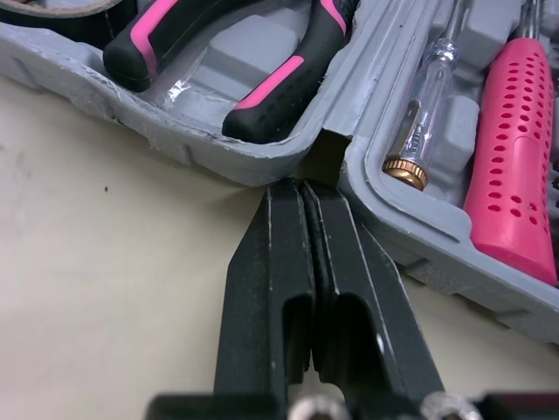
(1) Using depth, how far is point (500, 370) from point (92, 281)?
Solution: About 10.8 centimetres.
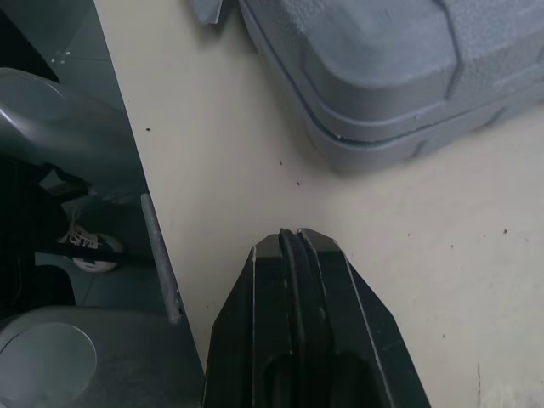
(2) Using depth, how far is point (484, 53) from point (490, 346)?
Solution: About 7.3 centimetres.
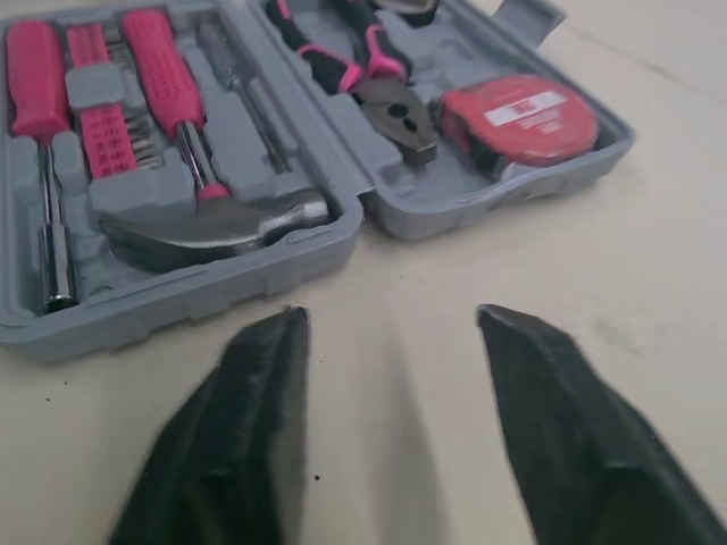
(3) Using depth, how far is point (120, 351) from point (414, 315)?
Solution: About 8.7 centimetres.
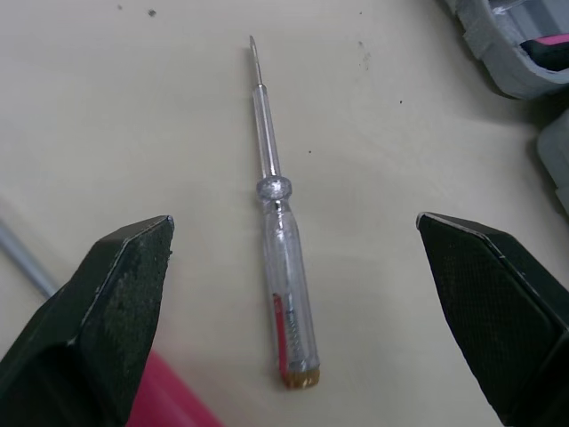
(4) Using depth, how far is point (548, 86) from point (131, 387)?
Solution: About 17.4 centimetres.
